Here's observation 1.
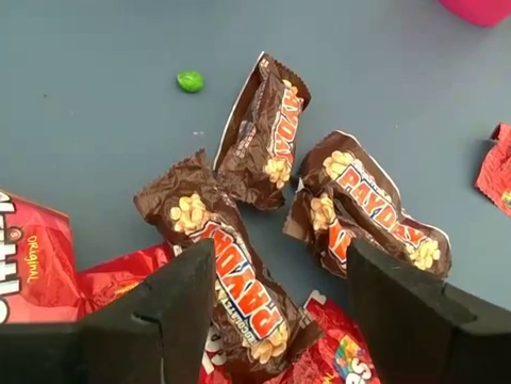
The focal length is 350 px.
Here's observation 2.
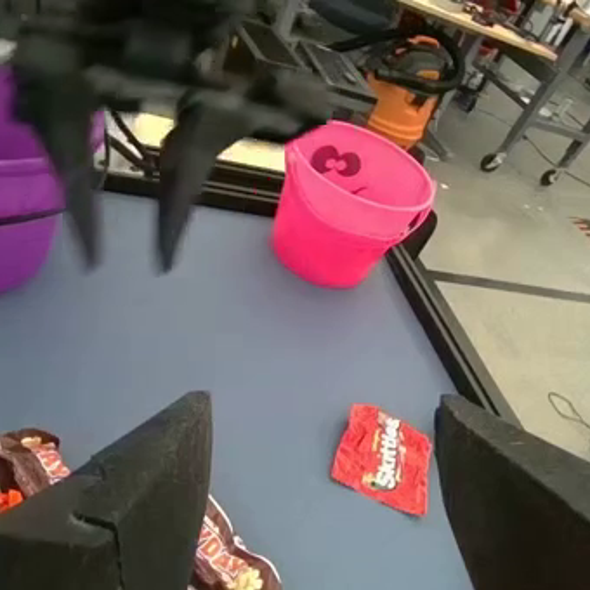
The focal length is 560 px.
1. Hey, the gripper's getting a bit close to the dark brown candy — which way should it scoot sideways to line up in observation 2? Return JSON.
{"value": "left"}
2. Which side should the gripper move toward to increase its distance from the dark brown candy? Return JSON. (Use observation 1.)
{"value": "left"}
